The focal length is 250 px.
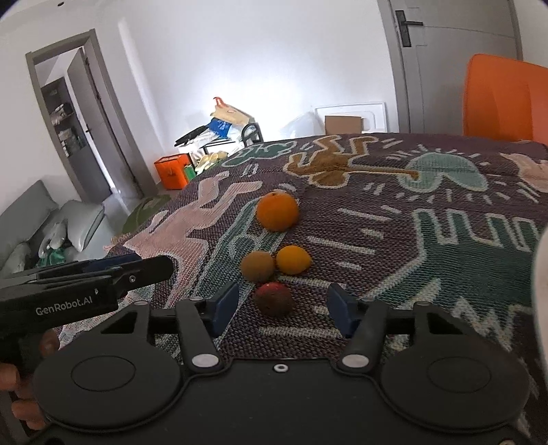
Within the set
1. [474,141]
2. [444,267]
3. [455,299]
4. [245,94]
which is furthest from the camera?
[245,94]

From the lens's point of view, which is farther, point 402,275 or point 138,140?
point 138,140

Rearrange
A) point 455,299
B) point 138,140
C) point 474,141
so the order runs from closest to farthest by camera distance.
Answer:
point 455,299 < point 474,141 < point 138,140

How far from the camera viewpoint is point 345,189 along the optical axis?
0.283 meters

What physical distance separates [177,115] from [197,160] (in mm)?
531

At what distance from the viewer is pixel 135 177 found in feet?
8.260

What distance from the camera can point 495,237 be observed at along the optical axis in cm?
16.5

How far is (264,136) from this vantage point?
1.854 meters

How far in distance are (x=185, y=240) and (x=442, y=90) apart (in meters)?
1.576

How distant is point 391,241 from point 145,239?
0.297m

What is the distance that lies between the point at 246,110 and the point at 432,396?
77.93 inches

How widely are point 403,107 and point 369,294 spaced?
1532 millimetres

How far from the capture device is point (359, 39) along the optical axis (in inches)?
45.16

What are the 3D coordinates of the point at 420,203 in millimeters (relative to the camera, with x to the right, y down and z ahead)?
(140, -23, 231)

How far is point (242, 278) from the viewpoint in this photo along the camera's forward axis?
21.3 cm

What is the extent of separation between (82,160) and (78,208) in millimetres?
2247

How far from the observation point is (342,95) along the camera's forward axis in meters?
1.429

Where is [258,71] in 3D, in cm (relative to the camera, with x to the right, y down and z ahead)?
(-16.0, -107.1, 153.0)

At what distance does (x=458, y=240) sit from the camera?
176 millimetres

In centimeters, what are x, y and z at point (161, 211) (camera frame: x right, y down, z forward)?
(-19.0, -2.4, 37.3)

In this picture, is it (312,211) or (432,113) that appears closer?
(312,211)

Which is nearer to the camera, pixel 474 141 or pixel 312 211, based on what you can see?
pixel 312 211

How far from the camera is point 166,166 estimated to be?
7.544ft
